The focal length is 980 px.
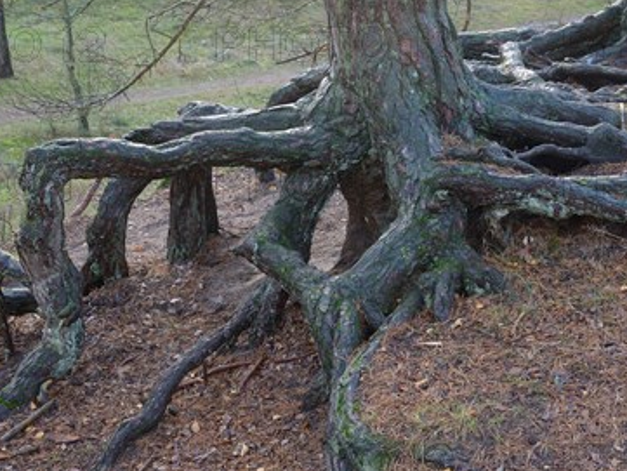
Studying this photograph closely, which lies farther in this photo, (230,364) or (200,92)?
(200,92)

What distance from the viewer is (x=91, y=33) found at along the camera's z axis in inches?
976

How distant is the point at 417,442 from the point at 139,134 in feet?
11.4

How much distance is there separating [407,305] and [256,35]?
69.5 ft

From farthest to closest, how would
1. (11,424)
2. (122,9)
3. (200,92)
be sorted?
1. (122,9)
2. (200,92)
3. (11,424)

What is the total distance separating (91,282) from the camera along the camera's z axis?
7.53 m

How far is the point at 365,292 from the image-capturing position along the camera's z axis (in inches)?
205

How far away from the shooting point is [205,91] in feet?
70.5

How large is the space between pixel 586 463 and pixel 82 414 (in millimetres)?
3401

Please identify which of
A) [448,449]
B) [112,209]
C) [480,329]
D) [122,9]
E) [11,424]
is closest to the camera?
[448,449]

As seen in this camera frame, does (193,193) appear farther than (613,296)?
Yes

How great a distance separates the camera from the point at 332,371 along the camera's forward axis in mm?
5127

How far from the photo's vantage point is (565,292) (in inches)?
195

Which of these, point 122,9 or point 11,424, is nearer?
point 11,424

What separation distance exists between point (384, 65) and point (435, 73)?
31cm

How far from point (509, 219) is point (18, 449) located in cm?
316

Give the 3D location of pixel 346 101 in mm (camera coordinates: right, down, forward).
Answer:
(199, -804, 5881)

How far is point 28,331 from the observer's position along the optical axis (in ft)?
25.3

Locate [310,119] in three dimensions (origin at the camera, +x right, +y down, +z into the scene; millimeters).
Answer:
(-20, -716, 6030)

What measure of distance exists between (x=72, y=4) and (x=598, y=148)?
1703 centimetres

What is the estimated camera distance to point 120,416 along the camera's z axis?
5.97 meters

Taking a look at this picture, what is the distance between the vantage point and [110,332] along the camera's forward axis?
6930 mm

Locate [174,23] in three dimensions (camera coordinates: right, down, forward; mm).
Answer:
(-3776, -5785, 27030)
